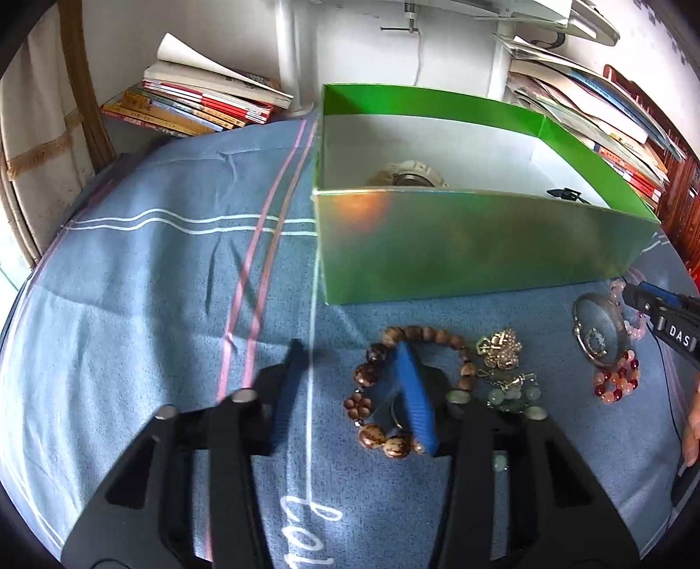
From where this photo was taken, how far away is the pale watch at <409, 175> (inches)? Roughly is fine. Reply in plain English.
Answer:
Around 6in.
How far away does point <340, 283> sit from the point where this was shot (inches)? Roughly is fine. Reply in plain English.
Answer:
I'd say 5in.
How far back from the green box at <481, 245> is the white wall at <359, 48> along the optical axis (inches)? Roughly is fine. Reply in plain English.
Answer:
About 9in.
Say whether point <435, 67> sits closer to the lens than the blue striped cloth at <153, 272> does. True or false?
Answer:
False
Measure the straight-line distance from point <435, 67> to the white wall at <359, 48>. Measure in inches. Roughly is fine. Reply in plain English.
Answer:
It's about 6in.
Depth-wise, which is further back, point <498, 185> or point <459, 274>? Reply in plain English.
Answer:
Farther: point <498, 185>
